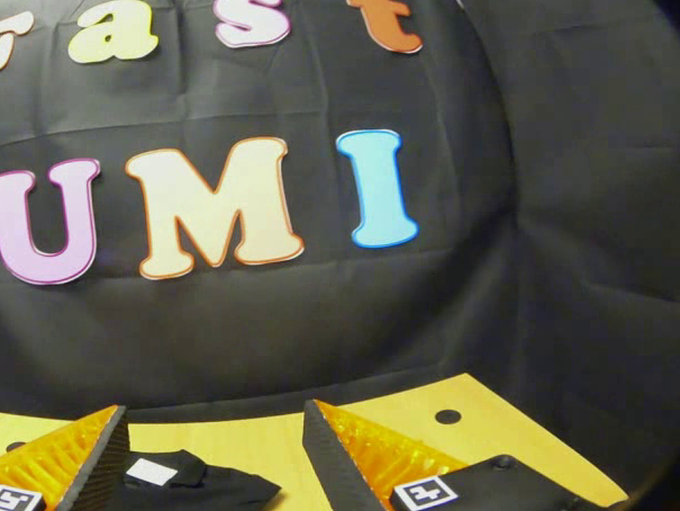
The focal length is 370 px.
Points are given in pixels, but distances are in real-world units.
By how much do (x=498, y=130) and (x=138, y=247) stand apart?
1.032 metres

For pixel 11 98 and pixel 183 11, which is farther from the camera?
pixel 183 11

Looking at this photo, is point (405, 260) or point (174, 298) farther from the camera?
point (405, 260)

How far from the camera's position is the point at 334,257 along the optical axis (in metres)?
0.803

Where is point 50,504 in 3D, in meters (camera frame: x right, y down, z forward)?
(-0.062, 0.071, 0.049)

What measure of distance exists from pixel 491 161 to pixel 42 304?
120.3 centimetres

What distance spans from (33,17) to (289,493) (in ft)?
4.462

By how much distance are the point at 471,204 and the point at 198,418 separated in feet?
2.919

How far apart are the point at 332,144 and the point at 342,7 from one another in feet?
1.650

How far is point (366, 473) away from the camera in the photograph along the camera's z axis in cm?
9.2

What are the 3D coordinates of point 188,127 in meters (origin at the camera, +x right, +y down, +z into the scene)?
(-0.303, -0.319, 0.706)

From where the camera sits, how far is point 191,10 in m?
0.705

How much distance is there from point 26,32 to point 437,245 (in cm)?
124.4

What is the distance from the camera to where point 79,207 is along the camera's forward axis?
0.621 m

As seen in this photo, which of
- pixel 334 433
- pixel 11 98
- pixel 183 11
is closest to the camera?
pixel 334 433

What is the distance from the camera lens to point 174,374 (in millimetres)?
692

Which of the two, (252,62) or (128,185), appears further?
(252,62)

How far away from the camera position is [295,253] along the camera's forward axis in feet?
2.536

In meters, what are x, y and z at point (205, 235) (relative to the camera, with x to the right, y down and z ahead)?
(-0.268, -0.048, 0.709)

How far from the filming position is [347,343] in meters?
0.825

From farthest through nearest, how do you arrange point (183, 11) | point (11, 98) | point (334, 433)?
point (183, 11) > point (11, 98) > point (334, 433)

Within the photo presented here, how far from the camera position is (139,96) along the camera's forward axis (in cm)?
67.0

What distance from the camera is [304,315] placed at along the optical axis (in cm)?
78.1
